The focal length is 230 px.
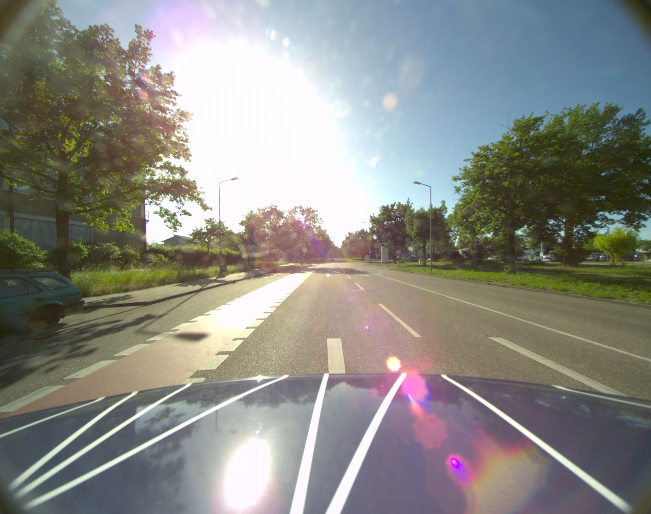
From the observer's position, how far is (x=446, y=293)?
1045cm

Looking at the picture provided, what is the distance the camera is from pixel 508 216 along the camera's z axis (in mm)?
13424

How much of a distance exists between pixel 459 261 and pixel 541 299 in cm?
2939

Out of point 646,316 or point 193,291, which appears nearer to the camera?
point 646,316

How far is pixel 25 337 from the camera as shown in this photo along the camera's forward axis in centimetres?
531

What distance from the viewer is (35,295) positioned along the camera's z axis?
536 cm

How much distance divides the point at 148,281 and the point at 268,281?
22.3ft

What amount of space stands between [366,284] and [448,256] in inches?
1279

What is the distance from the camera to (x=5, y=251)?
10094 millimetres

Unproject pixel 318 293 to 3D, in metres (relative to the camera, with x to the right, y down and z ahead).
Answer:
(-0.36, 1.56, 10.40)

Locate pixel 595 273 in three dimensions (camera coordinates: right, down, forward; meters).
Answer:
(18.81, 0.99, 16.02)

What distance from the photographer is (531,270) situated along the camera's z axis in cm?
2025

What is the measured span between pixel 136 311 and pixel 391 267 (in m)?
30.1

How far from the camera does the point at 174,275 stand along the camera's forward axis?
577 inches

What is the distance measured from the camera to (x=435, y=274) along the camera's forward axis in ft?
65.4

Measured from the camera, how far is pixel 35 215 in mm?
15783

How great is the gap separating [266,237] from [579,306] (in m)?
40.0

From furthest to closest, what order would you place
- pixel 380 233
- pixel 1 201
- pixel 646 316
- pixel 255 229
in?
1. pixel 380 233
2. pixel 255 229
3. pixel 1 201
4. pixel 646 316

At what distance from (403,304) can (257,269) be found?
2489 cm

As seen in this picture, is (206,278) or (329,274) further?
(329,274)

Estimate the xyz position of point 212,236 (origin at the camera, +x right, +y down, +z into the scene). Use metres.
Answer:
(-10.86, -2.22, 21.65)

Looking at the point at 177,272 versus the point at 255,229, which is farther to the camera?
the point at 255,229

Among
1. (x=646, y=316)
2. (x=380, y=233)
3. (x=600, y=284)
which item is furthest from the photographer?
(x=380, y=233)
